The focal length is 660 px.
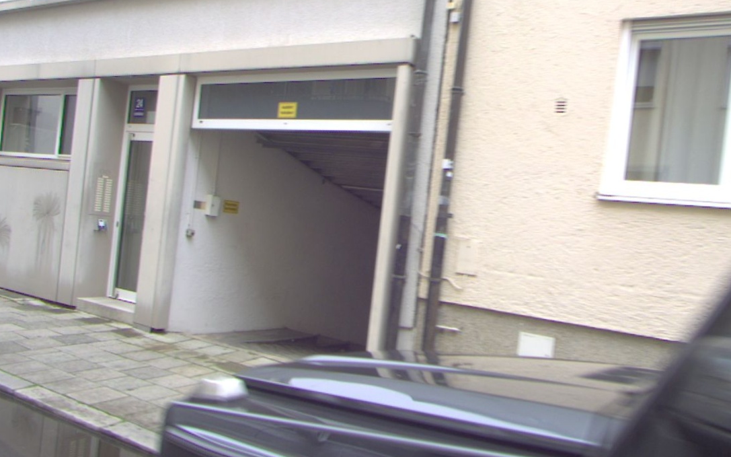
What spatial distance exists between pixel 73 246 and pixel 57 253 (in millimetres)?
372

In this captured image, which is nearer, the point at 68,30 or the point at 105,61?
the point at 105,61

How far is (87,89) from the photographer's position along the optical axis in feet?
29.2

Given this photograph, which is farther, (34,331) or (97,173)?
(97,173)

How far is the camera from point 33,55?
32.7 feet

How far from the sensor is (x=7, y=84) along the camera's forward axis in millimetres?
10440

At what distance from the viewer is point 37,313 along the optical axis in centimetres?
835

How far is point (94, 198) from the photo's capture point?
882cm

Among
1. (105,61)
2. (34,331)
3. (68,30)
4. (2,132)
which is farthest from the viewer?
(2,132)

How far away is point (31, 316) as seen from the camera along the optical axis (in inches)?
319

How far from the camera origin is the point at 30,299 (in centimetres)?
914

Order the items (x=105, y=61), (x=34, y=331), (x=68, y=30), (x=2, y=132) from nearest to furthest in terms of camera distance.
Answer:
(x=34, y=331)
(x=105, y=61)
(x=68, y=30)
(x=2, y=132)

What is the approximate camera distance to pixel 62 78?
30.5ft

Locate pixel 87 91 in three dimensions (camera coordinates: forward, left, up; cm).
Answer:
(890, 351, 165)

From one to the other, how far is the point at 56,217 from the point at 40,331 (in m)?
2.21

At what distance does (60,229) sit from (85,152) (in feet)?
3.39

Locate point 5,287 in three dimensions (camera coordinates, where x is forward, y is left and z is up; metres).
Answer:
(9.75, 4.97, -0.81)

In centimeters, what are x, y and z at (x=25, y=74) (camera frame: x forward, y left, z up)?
(984, 470, 204)

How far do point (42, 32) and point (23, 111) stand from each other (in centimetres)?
180

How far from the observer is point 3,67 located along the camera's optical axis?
402 inches

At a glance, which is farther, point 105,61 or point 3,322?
point 105,61

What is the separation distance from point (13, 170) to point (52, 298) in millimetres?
1989

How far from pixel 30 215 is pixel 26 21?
277 centimetres
